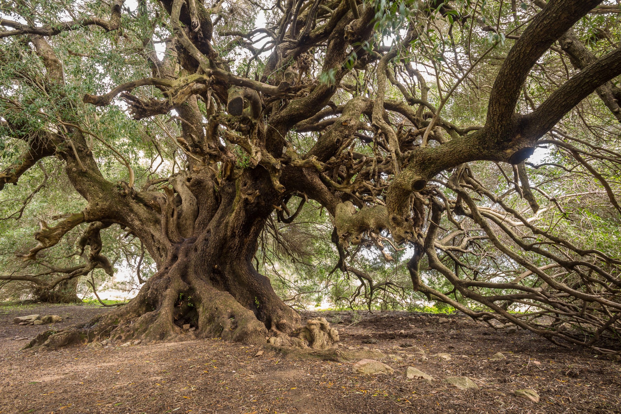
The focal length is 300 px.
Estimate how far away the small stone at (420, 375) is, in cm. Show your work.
Endpoints: (405, 371), (432, 379)
Real size ≈ 25.5 cm
Size in the image = sqrt((432 - 405)^2 + (379 - 371)^2) = 28 px
Depth = focal length * real size / size in the image = 300 * 25.5 / 28 = 273.2 cm
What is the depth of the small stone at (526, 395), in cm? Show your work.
Endpoints: (514, 391), (539, 400)
Real size ≈ 20.8 cm
Size in the image = sqrt((539 - 514)^2 + (400 - 391)^2) = 27 px
Depth = focal length * real size / size in the image = 300 * 20.8 / 27 = 231.1 cm
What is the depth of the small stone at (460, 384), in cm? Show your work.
Endpoints: (443, 380), (476, 384)
Real size ≈ 28.7 cm
Size in the image = sqrt((476 - 443)^2 + (384 - 380)^2) = 33 px
Depth = focal length * real size / size in the image = 300 * 28.7 / 33 = 260.9 cm
